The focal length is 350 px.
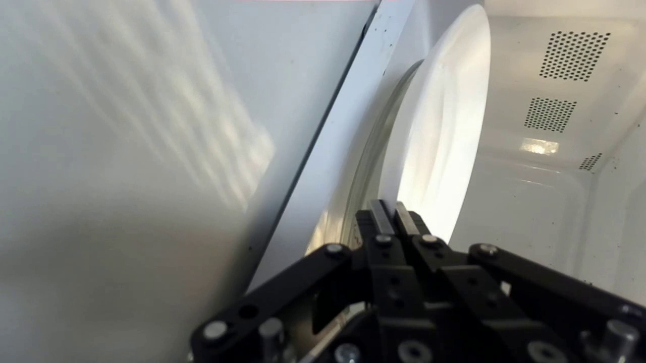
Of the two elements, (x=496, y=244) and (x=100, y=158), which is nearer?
(x=100, y=158)

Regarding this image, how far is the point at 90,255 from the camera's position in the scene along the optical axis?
14.0 cm

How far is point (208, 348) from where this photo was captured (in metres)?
0.08

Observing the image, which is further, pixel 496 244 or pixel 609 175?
pixel 496 244

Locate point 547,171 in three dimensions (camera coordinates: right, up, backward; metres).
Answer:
(0.287, 0.012, -0.432)

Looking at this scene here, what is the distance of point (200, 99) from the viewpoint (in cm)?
16.9

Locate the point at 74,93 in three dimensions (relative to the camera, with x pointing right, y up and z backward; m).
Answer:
(-0.086, 0.031, -0.122)

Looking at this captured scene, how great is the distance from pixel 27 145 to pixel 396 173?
14.7 cm

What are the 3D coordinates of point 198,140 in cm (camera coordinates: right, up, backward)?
(-6.0, 2.1, -17.4)

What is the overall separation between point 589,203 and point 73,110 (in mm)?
481

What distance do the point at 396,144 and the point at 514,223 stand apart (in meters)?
0.34

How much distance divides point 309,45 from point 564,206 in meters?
0.37

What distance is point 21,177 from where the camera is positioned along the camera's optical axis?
0.375ft

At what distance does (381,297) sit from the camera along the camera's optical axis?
0.291 ft

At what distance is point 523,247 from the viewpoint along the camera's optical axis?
42.1 cm

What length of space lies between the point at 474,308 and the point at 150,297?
15.1 cm

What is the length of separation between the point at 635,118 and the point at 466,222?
0.20 meters

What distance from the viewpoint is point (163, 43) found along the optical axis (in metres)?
0.14

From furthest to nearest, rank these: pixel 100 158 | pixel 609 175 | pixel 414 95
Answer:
1. pixel 609 175
2. pixel 414 95
3. pixel 100 158

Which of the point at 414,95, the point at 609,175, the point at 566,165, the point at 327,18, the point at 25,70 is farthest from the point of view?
the point at 566,165

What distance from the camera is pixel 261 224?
0.24 metres

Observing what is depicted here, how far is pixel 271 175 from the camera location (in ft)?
0.77

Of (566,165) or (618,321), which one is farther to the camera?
(566,165)
